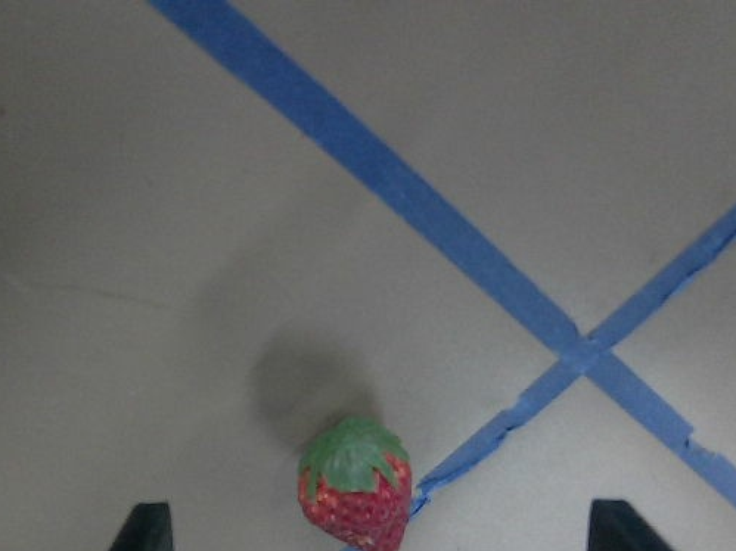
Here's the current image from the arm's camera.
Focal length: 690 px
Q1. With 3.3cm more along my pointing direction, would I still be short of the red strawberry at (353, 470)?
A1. No.

